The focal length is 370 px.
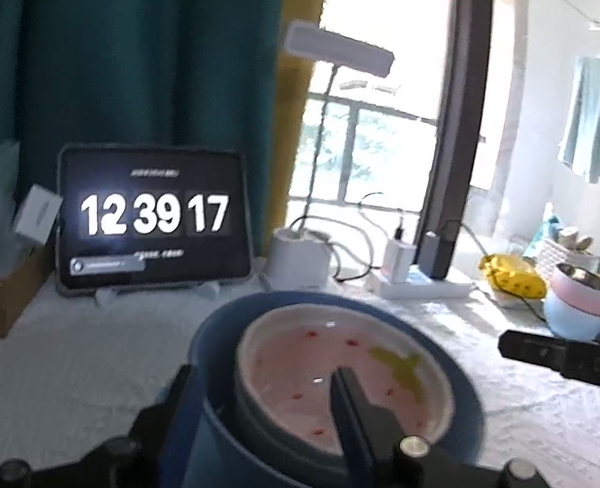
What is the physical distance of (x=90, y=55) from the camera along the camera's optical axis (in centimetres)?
37.9

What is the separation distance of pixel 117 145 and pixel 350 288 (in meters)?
0.38

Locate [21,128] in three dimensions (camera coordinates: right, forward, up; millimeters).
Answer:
(-392, 408, 181)

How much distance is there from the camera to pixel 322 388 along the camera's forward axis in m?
0.23

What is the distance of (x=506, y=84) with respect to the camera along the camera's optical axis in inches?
78.70

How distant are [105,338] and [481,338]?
1.511 feet

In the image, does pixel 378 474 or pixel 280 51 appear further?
pixel 280 51

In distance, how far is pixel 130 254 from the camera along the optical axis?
1.318 ft

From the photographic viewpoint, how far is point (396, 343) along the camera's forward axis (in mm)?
228

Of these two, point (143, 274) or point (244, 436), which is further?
point (143, 274)

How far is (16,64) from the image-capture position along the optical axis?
358 mm

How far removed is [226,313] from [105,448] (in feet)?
0.46

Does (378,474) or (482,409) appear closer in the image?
(378,474)

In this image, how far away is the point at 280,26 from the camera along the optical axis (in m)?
0.42

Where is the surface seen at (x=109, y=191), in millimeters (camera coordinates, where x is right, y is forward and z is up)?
(-224, 398, 67)

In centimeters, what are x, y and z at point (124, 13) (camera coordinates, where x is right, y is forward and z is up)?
(-21.1, 37.2, 30.4)

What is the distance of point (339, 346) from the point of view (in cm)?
23.7

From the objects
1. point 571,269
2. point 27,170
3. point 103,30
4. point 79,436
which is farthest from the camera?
point 571,269

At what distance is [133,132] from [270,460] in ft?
1.43

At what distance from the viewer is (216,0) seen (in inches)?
15.54

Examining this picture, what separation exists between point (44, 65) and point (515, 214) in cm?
266.1

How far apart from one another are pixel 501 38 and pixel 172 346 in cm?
258.5

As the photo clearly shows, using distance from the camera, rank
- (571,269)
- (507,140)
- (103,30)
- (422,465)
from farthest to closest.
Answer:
(507,140)
(571,269)
(103,30)
(422,465)
